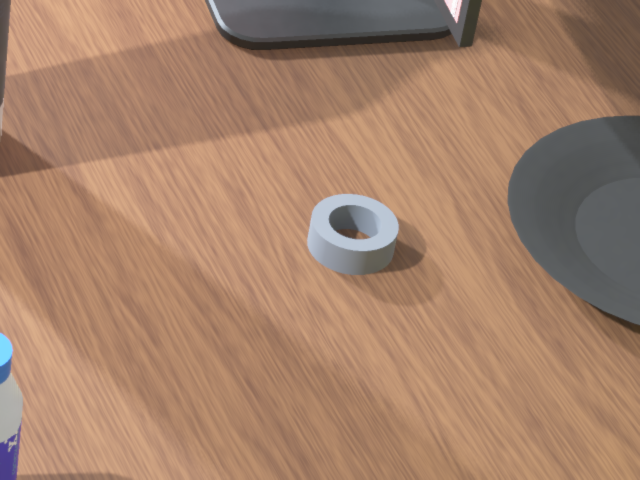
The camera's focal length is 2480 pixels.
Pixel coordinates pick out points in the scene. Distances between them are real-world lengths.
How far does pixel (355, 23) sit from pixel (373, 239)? approx. 0.23 meters
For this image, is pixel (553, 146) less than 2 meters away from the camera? yes
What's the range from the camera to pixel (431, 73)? approx. 1.64 meters
